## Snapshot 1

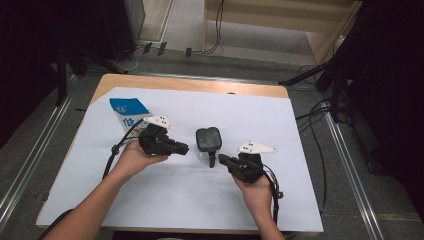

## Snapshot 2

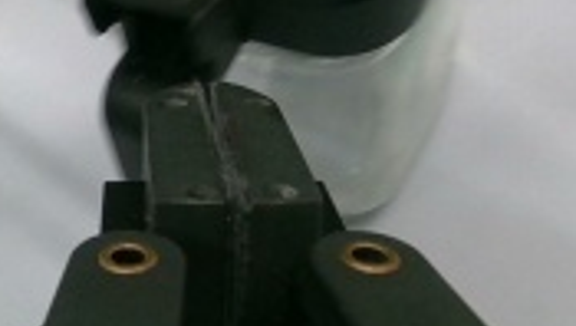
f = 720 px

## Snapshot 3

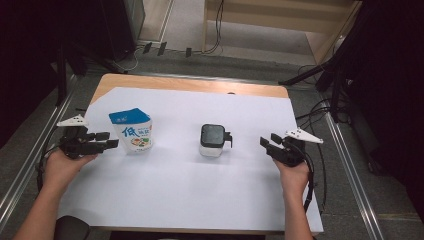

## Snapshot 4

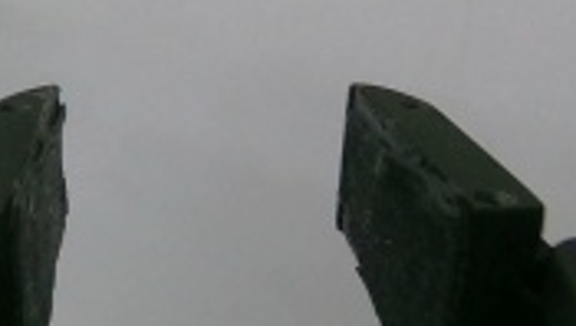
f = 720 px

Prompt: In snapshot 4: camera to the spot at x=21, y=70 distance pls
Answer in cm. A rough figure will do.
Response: The spot at x=21, y=70 sits about 23 cm away.

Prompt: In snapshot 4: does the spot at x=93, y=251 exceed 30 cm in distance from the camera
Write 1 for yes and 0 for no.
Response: 0

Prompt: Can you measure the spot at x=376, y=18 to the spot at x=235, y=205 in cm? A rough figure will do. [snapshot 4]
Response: Approximately 8 cm.

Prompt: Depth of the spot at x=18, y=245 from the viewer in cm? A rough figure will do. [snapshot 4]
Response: The camera is 7 cm from the spot at x=18, y=245.

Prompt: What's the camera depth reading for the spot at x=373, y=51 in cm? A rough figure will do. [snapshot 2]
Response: Depth: 14 cm.

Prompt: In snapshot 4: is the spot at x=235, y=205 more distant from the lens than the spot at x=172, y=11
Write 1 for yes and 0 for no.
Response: 0

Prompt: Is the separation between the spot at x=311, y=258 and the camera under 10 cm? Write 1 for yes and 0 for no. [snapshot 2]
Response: 1

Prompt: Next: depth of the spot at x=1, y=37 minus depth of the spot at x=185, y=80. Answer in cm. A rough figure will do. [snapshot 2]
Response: by 12 cm

